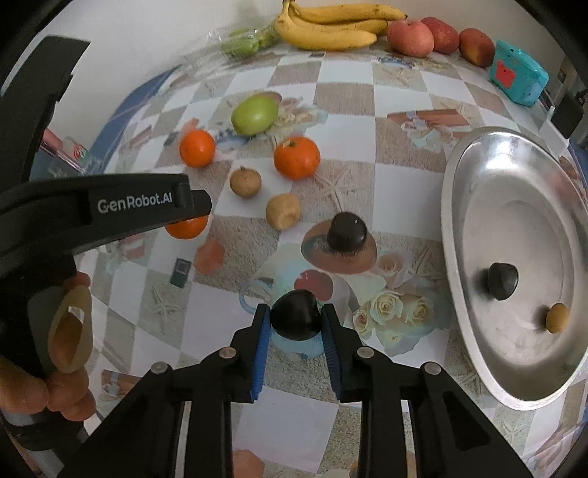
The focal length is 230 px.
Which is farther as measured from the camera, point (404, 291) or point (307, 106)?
point (307, 106)

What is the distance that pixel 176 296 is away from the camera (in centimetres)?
17.7

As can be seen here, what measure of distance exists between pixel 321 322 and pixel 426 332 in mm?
78

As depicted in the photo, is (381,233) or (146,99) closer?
(381,233)

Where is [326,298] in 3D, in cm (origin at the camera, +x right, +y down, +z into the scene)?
(2.3, 3.0, 14.8)

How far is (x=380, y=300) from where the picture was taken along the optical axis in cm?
14.0

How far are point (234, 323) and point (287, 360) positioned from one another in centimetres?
4.8

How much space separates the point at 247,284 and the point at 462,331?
0.482ft

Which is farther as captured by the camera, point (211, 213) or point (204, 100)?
point (204, 100)

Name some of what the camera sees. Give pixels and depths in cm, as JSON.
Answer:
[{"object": "dark round fruit", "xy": [294, 317], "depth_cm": 10.9}, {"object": "silver tray", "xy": [474, 205], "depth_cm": 13.5}]

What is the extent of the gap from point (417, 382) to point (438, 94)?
0.940 ft

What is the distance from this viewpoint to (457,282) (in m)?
0.101

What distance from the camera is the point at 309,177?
179 mm

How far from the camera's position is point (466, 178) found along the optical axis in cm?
13.0

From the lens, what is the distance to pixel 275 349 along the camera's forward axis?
5.73 inches

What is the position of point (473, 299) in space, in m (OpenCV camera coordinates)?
(0.128, 0.033, 0.119)

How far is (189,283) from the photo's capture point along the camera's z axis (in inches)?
6.98

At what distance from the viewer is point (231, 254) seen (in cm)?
17.5
